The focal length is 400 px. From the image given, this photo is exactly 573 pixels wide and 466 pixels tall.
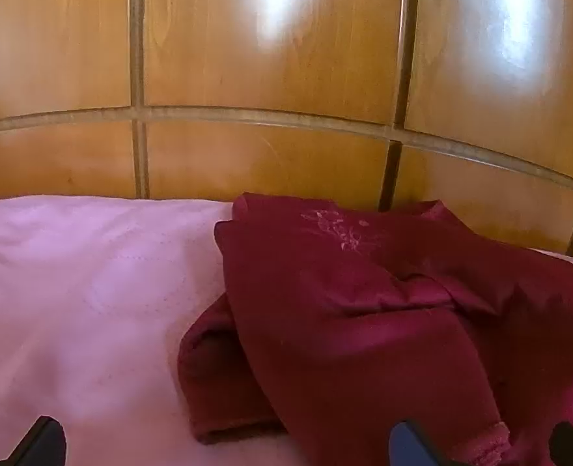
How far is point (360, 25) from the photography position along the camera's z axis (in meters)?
0.447

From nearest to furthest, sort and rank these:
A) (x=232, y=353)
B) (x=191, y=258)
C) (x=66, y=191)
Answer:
(x=232, y=353)
(x=191, y=258)
(x=66, y=191)

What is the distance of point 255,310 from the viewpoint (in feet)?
0.970

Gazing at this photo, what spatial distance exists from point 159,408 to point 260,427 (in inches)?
2.92

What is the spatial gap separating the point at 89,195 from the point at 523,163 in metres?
0.625

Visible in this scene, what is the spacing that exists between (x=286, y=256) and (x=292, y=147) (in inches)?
8.47

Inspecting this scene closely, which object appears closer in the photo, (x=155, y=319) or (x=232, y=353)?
(x=232, y=353)

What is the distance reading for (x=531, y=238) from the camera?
556 mm

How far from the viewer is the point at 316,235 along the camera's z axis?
1.255ft

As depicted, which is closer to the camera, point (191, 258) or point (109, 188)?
point (191, 258)

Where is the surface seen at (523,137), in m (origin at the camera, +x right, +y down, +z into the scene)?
(0.339, -0.149, 0.493)

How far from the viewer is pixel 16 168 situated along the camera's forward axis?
501 mm

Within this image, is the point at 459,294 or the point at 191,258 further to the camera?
the point at 191,258

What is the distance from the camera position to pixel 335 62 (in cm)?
46.8

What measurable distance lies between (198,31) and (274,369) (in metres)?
0.404

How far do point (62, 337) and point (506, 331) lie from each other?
38.6 cm

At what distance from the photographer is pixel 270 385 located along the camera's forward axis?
251mm

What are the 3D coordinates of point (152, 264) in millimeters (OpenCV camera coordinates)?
(-145, 32, 416)

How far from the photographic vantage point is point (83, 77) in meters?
0.461

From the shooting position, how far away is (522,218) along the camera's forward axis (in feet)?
1.781

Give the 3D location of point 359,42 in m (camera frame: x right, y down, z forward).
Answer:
(0.096, -0.238, 0.456)

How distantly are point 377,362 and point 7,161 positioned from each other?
0.570m

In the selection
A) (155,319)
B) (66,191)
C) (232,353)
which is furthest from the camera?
(66,191)
